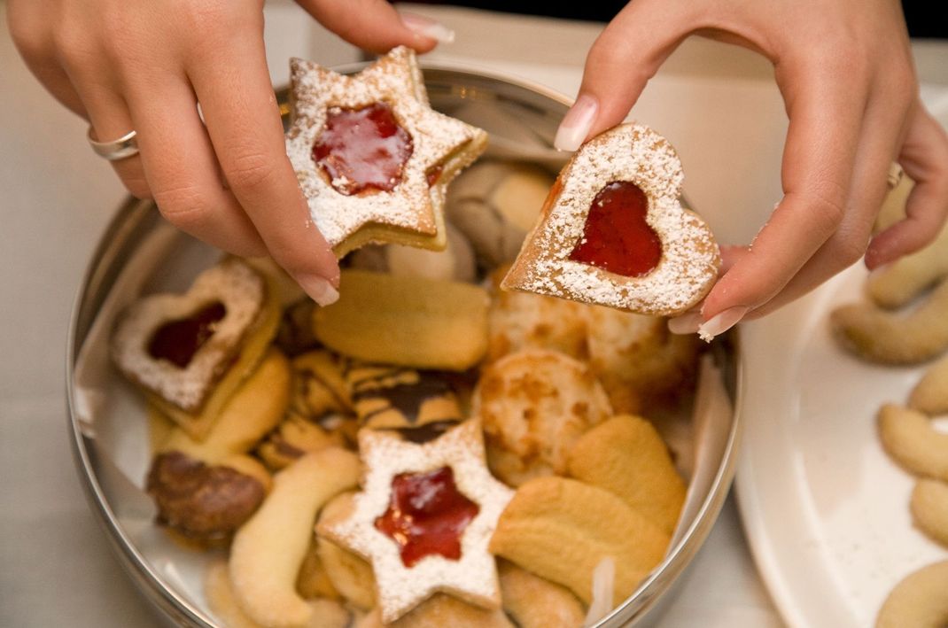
Find the depth of the star-shaped cookie near (379, 147). Roughly is fine.
Answer:
Approximately 0.34 m
In this picture, how far from the camera is the heart-shaped cookie near (619, 230)? Roughly is fine.
Answer:
Approximately 0.32 m
How far apart are the star-shaped cookie near (379, 147) and the red jam filling near (427, 515) in real space, point to point? Roughly is fine.
Answer:
Approximately 0.10 m
